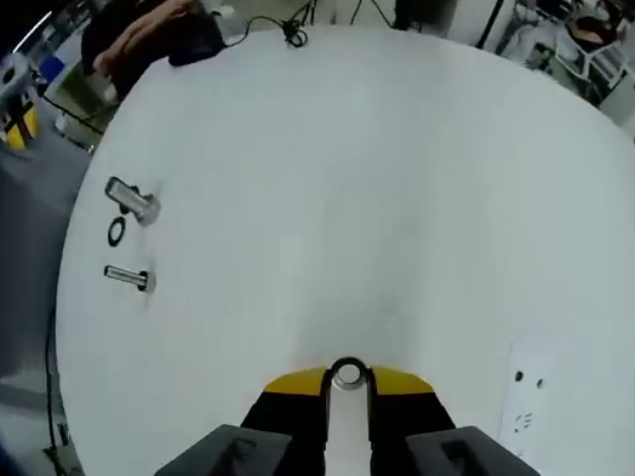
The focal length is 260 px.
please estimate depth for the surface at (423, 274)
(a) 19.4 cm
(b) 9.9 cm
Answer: a
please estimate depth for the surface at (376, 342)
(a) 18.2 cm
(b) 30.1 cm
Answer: a
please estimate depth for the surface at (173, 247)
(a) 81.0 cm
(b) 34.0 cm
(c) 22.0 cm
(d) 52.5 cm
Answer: c
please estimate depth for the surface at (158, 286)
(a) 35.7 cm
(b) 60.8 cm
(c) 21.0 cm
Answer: c
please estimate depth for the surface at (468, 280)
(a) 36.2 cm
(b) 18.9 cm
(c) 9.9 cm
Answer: b
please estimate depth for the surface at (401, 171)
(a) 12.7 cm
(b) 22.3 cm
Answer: b
